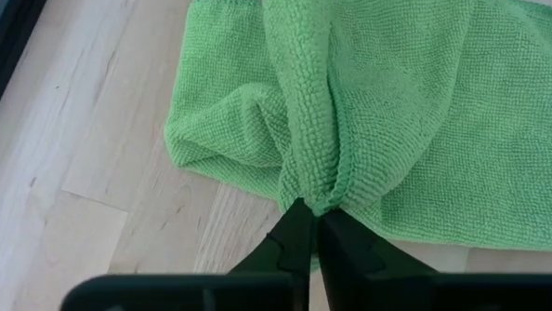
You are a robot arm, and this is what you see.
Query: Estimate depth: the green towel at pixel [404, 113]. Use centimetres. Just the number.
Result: 12.9
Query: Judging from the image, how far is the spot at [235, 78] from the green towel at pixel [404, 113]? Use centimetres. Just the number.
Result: 9.2
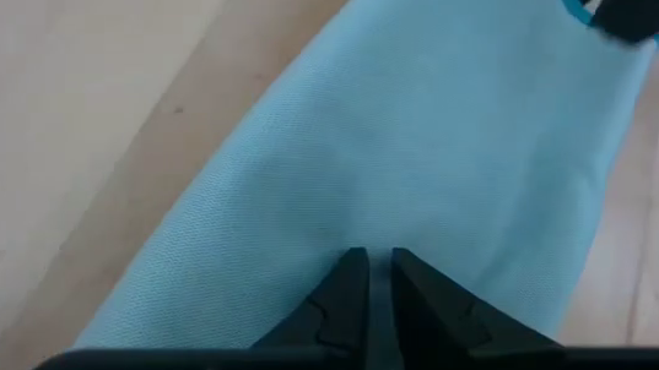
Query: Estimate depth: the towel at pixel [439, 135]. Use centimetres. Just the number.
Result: 12.2
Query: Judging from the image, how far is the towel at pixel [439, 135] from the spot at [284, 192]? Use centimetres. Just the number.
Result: 5.3
